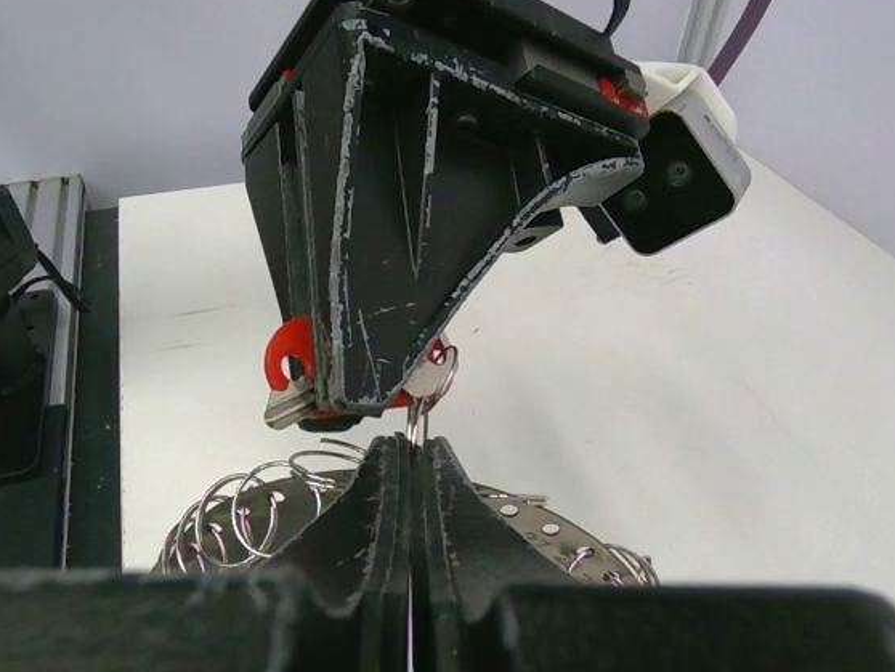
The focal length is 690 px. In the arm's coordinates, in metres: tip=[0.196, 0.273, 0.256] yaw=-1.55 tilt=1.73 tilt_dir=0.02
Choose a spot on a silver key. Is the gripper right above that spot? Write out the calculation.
Silver key: pixel (289, 411)
Where the gripper would land: below the picture
Error right in the picture: about -0.026 m
Error up in the picture: about 0.002 m
Picture right, in the arm's axes = (cos(yaw), sin(yaw)) = (cos(-1.55), sin(-1.55)) = (0.021, -1.000)
Picture up, in the arm's axes = (-sin(yaw), cos(yaw)) = (1.000, 0.021)
Move = error right * picture right + error up * picture up = -0.026 * (0.021, -1.000) + 0.002 * (1.000, 0.021) = (0.001, 0.026) m
Goal = tip + move = (0.196, 0.273) + (0.001, 0.026) = (0.197, 0.299) m
Length of the move = sqrt(0.001^2 + 0.026^2) = 0.026 m
Lined up (within 0.02 m)? 0.026 >= 0.02, so no
